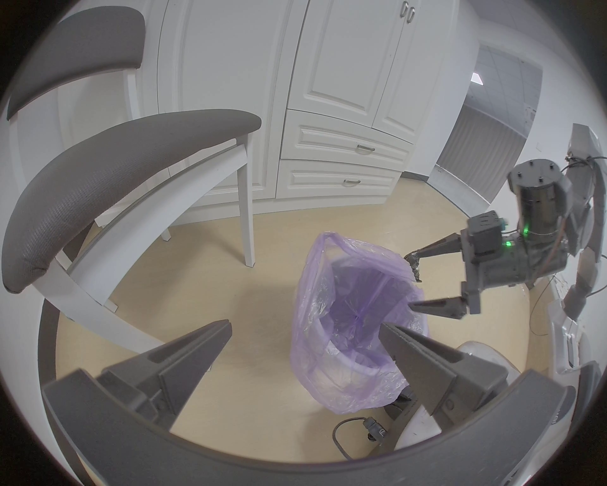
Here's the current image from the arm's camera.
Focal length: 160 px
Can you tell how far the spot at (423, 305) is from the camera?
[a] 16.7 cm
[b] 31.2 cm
[a] 16.7 cm
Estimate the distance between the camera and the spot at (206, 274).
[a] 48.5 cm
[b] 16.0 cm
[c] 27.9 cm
[a] 48.5 cm
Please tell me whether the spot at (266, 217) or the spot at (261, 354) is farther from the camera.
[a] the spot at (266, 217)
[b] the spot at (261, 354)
[a] the spot at (266, 217)
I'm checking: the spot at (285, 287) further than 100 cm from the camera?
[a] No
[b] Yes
[a] No
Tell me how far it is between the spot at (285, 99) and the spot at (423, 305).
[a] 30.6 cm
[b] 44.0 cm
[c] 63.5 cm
[c] 63.5 cm
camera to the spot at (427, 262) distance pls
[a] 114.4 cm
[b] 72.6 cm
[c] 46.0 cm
[b] 72.6 cm
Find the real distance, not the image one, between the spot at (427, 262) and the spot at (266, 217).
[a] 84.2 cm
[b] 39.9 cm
[a] 84.2 cm
